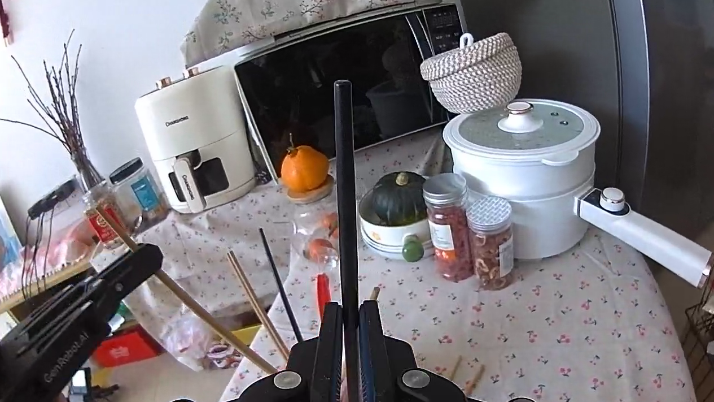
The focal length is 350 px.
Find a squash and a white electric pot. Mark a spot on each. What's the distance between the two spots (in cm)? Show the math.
Squash: at (398, 201), depth ≈ 53.3 cm
White electric pot: at (530, 153), depth ≈ 36.5 cm
Offset across the image ≈ 14.6 cm
Depth offset = 53.3 - 36.5 = 16.8 cm
Straight-line distance = sqrt(offset across the image^2 + depth offset^2) = sqrt(14.6^2 + 16.8^2) = 22.3 cm
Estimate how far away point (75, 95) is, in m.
0.721
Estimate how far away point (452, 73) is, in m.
0.474
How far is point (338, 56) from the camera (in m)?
0.583
